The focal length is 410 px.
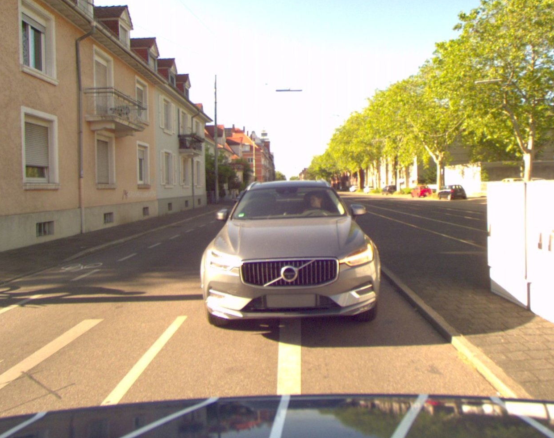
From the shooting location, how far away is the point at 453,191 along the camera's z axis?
3906 centimetres

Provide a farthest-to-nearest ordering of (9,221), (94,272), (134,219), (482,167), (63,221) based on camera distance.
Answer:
(482,167), (134,219), (63,221), (9,221), (94,272)

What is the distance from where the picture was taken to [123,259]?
10.4 m

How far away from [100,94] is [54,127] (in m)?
3.89

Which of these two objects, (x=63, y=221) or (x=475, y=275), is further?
(x=63, y=221)

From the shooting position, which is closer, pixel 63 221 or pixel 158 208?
pixel 63 221

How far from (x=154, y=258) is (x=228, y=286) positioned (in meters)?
7.08

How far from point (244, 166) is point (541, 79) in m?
42.2

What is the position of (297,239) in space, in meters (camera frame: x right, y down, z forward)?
(0.24, 0.22, 4.61)

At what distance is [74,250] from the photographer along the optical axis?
11468 mm

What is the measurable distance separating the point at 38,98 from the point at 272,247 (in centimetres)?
1081

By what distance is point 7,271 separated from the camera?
29.7ft

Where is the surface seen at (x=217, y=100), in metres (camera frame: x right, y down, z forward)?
(-5.72, -11.32, 38.12)

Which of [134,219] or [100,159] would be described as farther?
[134,219]

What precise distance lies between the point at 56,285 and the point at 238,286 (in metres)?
5.57

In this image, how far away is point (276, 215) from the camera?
7.33 m

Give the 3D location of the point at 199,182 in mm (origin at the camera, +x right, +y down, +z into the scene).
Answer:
(-6323, -3034, 33060)

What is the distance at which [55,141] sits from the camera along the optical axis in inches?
496

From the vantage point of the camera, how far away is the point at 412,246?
9974mm

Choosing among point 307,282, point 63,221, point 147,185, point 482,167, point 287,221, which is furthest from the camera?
point 482,167

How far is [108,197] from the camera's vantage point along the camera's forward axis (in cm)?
1635

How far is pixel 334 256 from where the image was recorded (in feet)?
13.4

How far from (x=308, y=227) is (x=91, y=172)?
12173 mm
